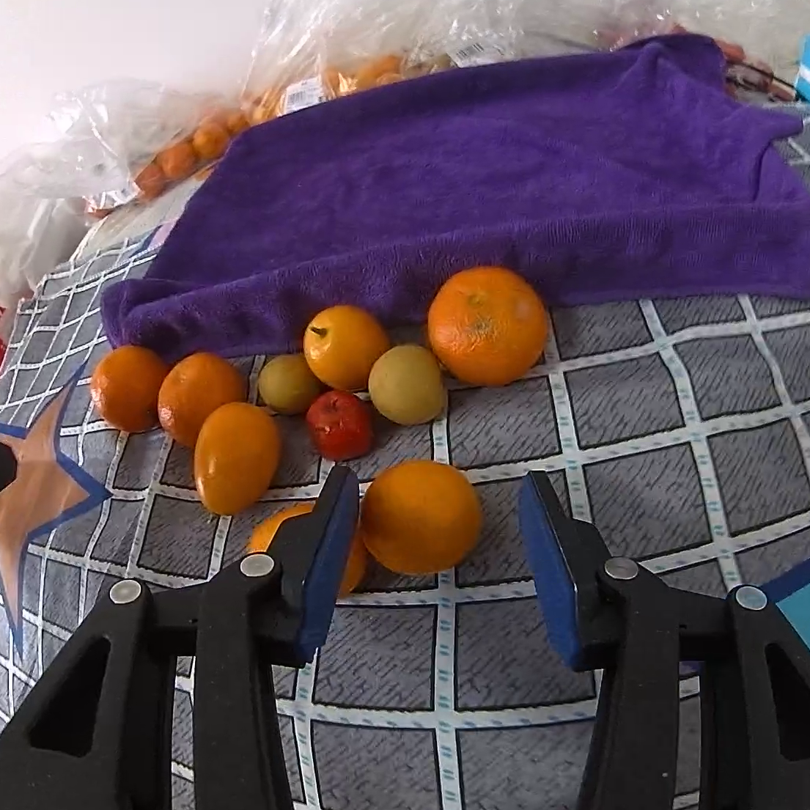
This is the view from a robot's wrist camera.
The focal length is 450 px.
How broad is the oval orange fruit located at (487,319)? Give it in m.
0.04
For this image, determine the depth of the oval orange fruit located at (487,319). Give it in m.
0.14
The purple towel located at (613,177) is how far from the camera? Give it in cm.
20
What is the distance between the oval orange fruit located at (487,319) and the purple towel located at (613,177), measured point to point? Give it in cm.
12
